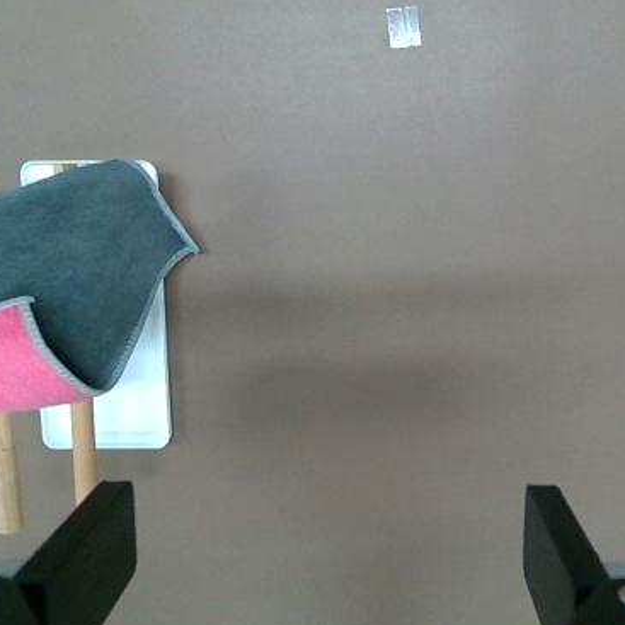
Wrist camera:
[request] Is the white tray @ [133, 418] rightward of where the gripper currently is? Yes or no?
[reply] no
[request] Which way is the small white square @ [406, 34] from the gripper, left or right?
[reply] right
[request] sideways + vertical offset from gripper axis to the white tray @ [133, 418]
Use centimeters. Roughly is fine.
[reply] 19 centimeters to the left; 11 centimeters down
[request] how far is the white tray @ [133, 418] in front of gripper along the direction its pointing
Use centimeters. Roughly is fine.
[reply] 38 centimeters
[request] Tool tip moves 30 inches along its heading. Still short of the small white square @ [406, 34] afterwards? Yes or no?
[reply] no
